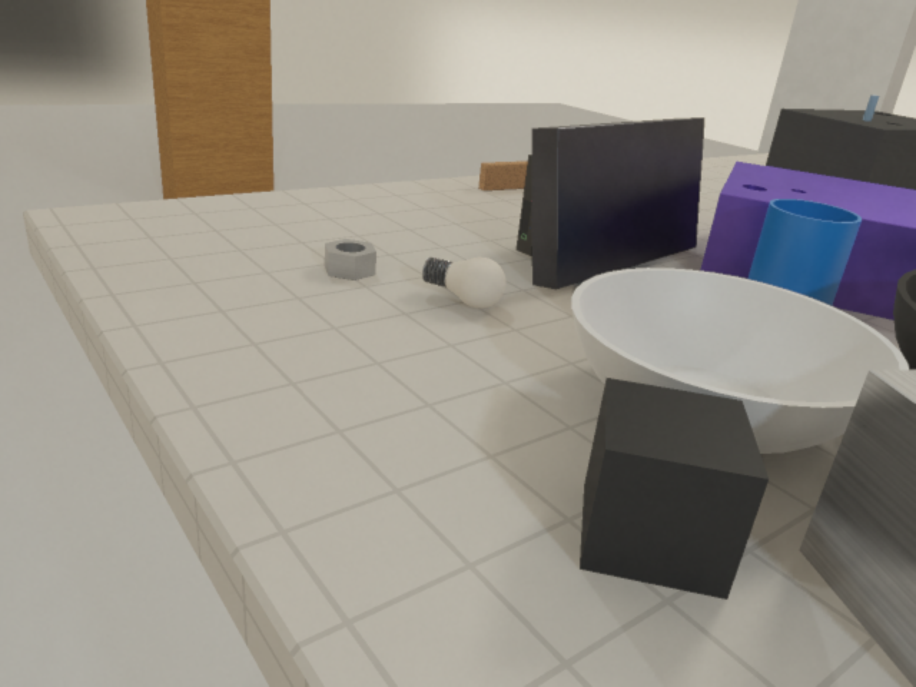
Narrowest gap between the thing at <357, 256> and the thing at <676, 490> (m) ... 0.19
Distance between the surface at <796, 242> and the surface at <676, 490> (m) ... 0.22
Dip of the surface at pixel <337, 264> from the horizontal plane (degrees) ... 90
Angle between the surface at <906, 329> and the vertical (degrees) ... 16
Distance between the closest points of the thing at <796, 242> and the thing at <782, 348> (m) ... 0.05
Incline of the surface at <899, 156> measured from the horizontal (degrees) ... 90
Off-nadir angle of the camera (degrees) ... 64
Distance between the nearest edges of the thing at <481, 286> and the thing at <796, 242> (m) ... 0.13
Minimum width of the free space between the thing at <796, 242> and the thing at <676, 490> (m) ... 0.18
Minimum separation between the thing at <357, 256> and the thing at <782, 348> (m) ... 0.13
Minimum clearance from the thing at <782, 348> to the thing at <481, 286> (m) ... 0.06
